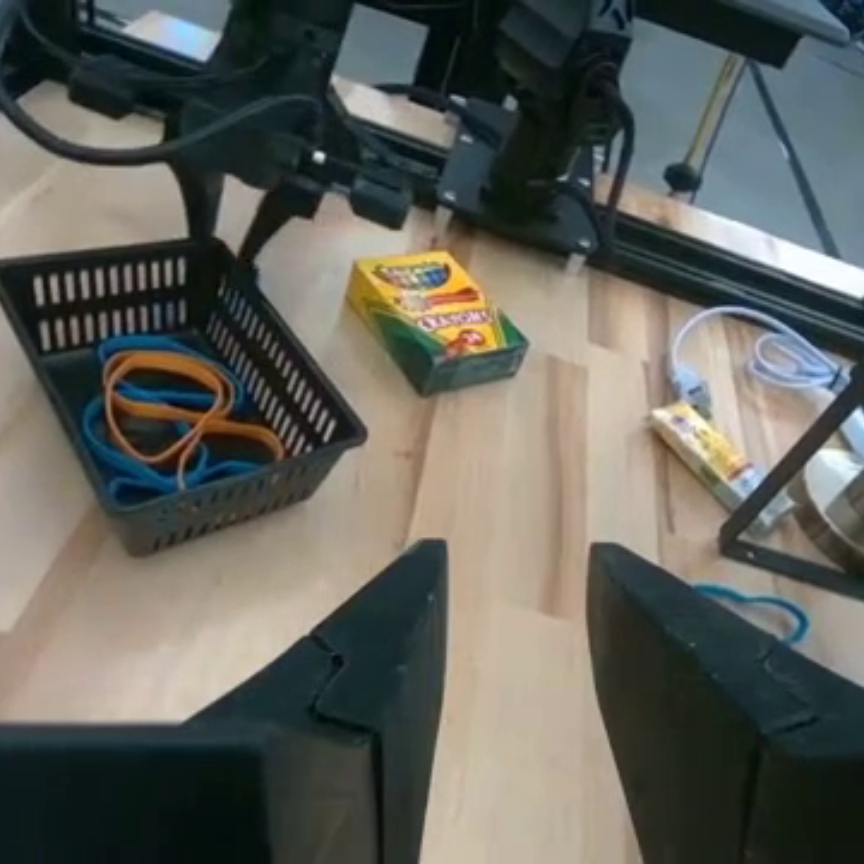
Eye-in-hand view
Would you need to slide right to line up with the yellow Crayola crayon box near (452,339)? No.
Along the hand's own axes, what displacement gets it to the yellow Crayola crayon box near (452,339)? Left: 0.6 inches; down: 2.0 inches; forward: 13.7 inches.
